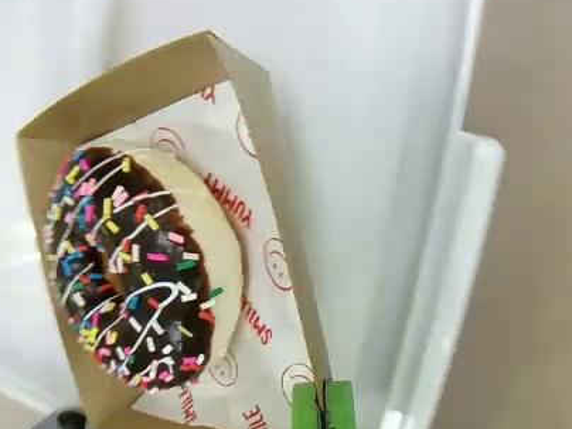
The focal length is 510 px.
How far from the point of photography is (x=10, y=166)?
240mm

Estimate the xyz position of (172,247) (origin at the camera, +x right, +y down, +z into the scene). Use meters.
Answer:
(-0.035, 0.010, 0.153)

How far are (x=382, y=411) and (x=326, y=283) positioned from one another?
57 mm

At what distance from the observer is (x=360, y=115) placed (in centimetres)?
18.4

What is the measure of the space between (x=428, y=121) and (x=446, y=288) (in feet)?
0.190

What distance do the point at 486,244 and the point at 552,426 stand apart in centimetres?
9.4

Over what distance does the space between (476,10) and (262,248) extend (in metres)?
0.106

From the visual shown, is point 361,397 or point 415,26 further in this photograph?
point 361,397

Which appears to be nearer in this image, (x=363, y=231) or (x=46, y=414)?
(x=363, y=231)

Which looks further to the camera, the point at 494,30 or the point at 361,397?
the point at 361,397

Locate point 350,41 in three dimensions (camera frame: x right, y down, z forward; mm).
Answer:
(23, -63, 179)

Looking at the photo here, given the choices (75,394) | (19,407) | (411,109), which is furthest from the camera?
(19,407)

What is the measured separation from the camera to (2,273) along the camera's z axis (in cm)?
26.0

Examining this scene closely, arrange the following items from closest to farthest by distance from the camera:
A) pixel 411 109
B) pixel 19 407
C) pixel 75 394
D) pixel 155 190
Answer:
pixel 155 190
pixel 411 109
pixel 75 394
pixel 19 407

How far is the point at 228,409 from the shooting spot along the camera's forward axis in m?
0.191

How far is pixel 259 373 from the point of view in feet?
0.596

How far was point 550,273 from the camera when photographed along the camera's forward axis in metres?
0.181

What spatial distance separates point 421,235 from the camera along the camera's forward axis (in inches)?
6.96

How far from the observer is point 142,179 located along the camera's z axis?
0.506ft

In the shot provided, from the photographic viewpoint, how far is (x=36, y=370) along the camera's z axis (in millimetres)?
258

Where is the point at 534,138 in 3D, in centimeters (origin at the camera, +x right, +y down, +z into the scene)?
(9.1, -3.0, 17.2)

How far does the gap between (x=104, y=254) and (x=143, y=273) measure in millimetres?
17

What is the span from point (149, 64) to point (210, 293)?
7.6 cm
